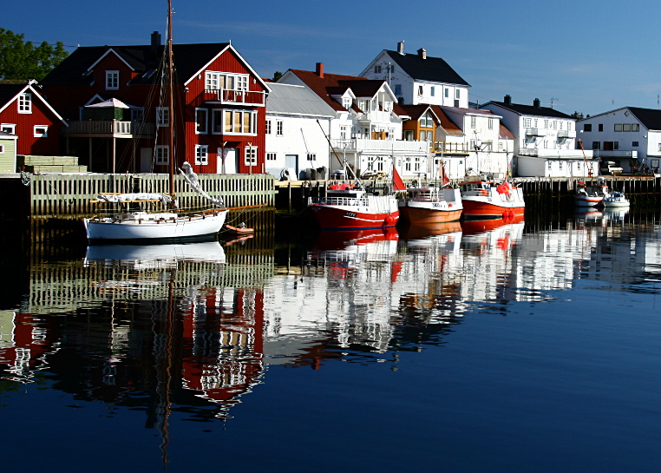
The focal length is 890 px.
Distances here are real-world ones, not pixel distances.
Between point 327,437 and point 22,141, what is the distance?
2029 inches

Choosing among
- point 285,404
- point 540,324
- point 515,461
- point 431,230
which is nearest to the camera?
point 515,461

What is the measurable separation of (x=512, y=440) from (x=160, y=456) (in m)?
6.45

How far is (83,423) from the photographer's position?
17350mm

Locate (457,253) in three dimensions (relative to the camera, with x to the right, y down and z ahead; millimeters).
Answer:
(7117, 972, 49672)

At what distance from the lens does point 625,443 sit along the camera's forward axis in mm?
16575

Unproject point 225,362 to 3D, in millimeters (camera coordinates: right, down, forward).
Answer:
(-2624, 3134, 22329)

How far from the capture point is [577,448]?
16.3 m

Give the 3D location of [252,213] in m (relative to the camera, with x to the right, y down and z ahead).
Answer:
(-5.36, -1.56, 61.70)

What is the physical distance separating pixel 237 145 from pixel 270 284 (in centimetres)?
3231

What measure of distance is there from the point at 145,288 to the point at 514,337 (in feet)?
49.7

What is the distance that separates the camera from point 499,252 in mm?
50752

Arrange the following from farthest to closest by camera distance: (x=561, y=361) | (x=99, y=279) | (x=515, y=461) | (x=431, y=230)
(x=431, y=230) > (x=99, y=279) > (x=561, y=361) > (x=515, y=461)

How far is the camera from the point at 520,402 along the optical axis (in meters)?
19.0

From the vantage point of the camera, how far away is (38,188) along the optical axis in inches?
2010

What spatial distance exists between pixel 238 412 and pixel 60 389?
437 cm

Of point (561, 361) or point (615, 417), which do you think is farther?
point (561, 361)

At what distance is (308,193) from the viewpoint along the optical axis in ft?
223

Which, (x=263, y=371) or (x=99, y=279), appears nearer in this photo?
(x=263, y=371)

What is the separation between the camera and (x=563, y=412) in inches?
720

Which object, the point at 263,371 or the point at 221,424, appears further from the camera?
the point at 263,371

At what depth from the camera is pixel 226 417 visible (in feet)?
58.5

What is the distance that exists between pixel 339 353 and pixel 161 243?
2877cm
